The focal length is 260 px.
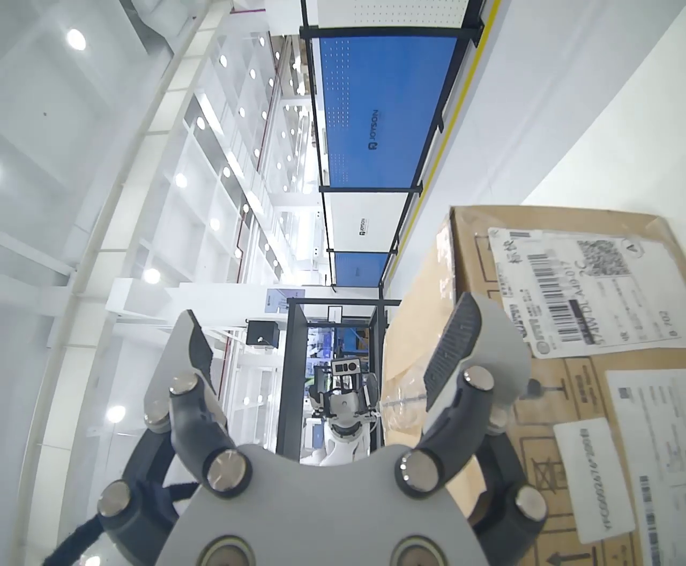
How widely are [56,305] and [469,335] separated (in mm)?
4354

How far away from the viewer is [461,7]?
134.7 centimetres

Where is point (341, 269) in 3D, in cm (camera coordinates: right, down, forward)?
(5.5, -16.6, 367.2)

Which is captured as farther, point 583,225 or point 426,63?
point 426,63

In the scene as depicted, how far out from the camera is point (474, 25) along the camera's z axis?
141.9cm

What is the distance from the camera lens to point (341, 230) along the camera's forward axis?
2.95 meters

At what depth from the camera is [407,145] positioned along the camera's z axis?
2.07 m

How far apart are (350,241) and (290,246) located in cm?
332.3

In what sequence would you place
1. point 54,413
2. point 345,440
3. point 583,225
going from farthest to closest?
1. point 54,413
2. point 345,440
3. point 583,225

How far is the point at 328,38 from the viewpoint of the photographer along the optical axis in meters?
1.46

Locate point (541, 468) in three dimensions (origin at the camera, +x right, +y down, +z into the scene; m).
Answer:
(0.091, 0.082, 0.110)

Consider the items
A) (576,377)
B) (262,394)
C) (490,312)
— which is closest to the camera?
(490,312)

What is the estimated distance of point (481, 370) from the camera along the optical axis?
7.2cm

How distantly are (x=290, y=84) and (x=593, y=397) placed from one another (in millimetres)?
7675

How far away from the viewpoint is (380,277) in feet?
12.42

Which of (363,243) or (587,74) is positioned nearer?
(587,74)

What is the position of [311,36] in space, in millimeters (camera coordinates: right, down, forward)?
(-148, -1466, 1453)

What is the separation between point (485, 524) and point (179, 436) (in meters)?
0.08

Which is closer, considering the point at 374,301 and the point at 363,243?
the point at 374,301

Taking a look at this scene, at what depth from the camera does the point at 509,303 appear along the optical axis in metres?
0.14

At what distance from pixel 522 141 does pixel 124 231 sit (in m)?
4.21

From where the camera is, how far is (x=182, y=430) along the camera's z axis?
66mm

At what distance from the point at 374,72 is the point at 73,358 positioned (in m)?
4.12
